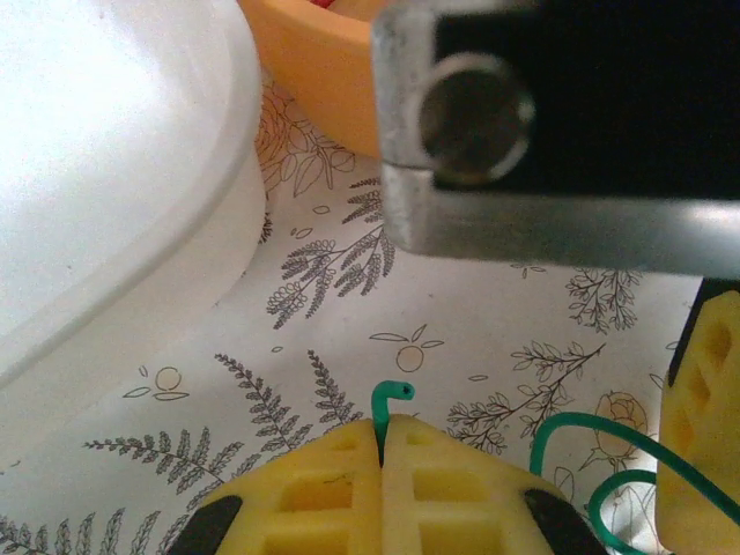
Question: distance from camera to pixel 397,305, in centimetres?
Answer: That's 14.3 centimetres.

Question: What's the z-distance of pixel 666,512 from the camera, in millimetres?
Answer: 102 millimetres, roughly.

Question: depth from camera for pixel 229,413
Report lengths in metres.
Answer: Approximately 0.132 metres.

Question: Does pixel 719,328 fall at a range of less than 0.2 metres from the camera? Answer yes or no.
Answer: yes

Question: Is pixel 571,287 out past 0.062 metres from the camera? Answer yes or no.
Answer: yes

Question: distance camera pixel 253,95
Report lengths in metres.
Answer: About 0.090 metres.

